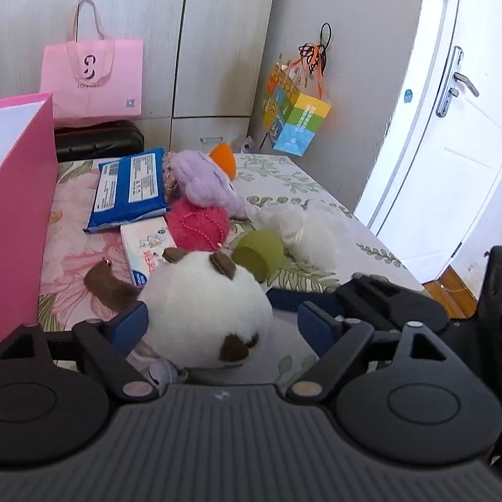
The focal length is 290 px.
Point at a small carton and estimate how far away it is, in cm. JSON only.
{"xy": [145, 239], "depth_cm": 23.6}
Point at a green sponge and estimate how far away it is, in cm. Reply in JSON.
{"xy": [258, 251], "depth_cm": 22.7}
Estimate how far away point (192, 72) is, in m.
0.92
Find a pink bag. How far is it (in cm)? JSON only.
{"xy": [93, 79], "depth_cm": 68.8}
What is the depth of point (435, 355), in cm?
6.4
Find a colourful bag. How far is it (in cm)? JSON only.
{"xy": [293, 116], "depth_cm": 72.3}
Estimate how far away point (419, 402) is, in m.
0.05
